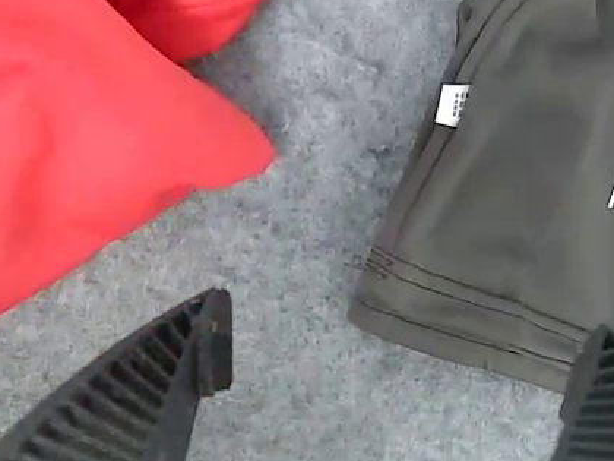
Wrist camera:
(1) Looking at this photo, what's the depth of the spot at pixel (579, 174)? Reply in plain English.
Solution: Along the camera's viewing axis, the spot at pixel (579, 174) is 10.2 inches out.
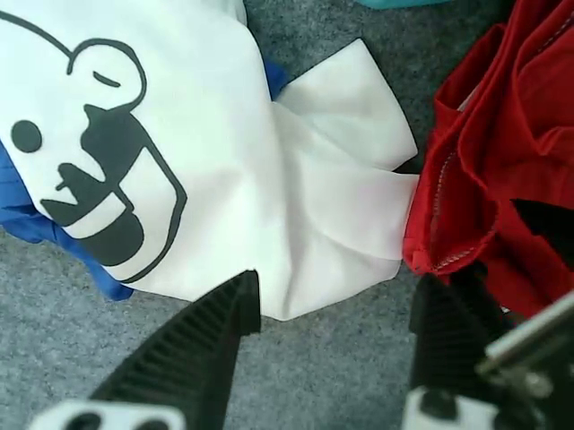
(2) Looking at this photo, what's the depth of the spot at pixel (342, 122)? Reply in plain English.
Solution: Along the camera's viewing axis, the spot at pixel (342, 122) is 8.0 inches out.
